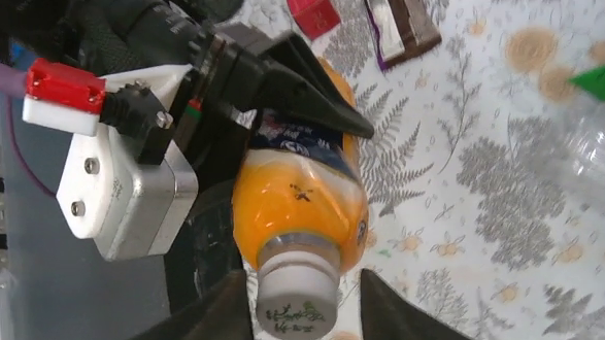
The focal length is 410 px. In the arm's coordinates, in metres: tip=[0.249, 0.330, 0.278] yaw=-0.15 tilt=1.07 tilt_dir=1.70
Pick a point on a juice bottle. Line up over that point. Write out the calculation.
Juice bottle: pixel (299, 201)
Where the gripper would land: (303, 279)
Error right in the picture ~ -0.006 m
Error up in the picture ~ 0.031 m
Picture right, in the arm's axes = (cos(yaw), sin(yaw)) = (cos(-0.15), sin(-0.15)) = (0.989, -0.149)
Picture up, in the arm's axes = (-sin(yaw), cos(yaw)) = (0.149, 0.989)
Move = error right * picture right + error up * picture up = -0.006 * (0.989, -0.149) + 0.031 * (0.149, 0.989) = (-0.001, 0.032) m
Goal = tip + move = (0.249, 0.330) + (-0.001, 0.032) = (0.248, 0.362) m
Length of the move = sqrt((-0.001)**2 + 0.032**2) = 0.032 m
Already lined up (within 0.02 m)? 0.032 >= 0.02, so no
